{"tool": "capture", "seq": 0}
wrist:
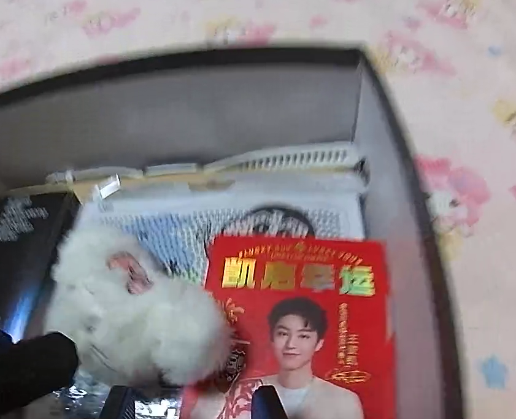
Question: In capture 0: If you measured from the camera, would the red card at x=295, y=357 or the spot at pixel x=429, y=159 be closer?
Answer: red card at x=295, y=357

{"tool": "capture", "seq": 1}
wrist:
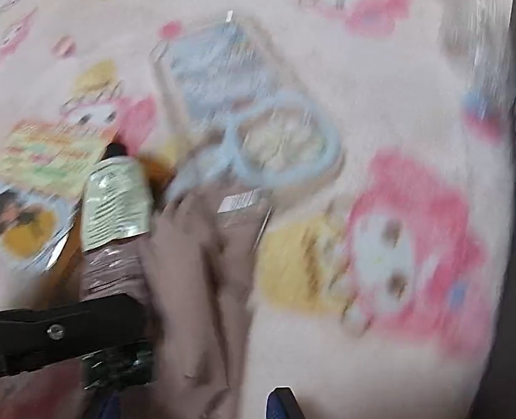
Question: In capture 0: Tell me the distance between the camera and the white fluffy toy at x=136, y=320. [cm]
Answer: 14.2

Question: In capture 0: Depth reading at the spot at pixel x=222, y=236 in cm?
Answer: 20.0

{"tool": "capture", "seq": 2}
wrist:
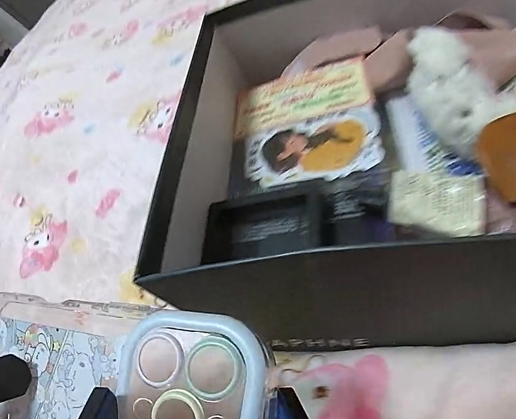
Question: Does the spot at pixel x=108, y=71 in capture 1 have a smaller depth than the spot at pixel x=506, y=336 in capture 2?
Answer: no

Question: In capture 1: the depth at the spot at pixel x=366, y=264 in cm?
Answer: 15.3

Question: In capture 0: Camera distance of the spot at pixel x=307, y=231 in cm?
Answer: 20.1

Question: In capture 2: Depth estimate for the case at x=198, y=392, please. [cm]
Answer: 9.7

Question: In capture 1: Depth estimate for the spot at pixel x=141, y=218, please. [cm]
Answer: 16.5

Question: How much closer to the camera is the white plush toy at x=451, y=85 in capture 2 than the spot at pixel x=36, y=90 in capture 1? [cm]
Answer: 7.7

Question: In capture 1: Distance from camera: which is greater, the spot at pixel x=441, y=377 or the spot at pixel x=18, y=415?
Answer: spot at pixel x=18, y=415

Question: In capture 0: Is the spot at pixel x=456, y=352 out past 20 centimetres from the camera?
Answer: no

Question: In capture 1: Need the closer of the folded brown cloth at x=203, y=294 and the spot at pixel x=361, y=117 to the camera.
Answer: folded brown cloth at x=203, y=294

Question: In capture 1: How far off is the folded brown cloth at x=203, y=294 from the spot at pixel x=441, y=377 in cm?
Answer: 10.3

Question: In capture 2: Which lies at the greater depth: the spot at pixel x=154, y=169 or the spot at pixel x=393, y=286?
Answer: spot at pixel x=154, y=169

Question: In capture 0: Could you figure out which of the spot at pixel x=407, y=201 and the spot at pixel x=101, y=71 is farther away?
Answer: spot at pixel x=101, y=71

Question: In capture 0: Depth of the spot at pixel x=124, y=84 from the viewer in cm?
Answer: 22.6

